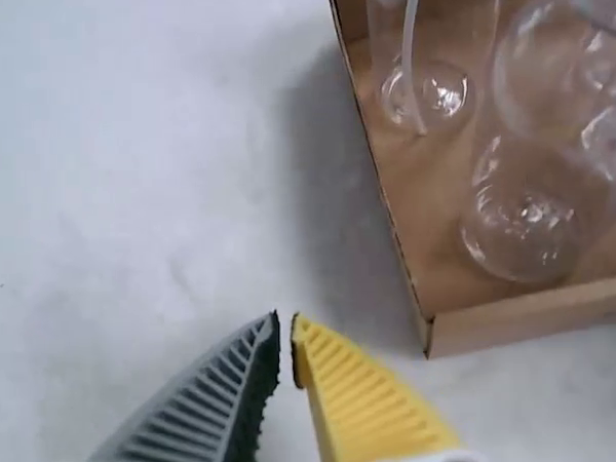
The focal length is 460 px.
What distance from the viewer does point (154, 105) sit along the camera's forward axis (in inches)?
11.74

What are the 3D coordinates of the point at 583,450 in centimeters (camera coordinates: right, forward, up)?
(9.3, 15.4, -7.4)

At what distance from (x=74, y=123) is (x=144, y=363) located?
0.605 ft

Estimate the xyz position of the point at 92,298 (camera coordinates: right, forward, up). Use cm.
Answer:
(-11.0, 24.0, -3.5)

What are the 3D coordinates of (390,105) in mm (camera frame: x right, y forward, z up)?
(44, 247, 67)

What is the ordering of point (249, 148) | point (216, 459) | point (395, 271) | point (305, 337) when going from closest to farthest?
point (216, 459), point (305, 337), point (395, 271), point (249, 148)

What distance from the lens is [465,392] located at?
0.559ft

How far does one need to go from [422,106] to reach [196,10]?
17.8 cm

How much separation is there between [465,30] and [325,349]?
16.9 cm

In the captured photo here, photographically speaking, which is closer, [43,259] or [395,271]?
[395,271]

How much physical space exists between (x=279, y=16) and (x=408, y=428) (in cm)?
26.7

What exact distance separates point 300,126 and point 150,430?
0.635ft

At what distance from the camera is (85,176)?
0.946 ft

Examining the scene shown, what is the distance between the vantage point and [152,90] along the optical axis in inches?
11.97

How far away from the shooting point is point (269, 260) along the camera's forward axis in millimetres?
225

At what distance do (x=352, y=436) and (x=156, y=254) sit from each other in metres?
0.182

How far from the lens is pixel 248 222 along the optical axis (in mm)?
238

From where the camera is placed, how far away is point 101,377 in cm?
21.9

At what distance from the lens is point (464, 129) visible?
23.7 centimetres

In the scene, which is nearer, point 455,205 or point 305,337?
point 305,337

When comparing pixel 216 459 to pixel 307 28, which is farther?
pixel 307 28

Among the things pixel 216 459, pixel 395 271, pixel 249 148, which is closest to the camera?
pixel 216 459

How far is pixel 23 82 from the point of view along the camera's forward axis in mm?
347
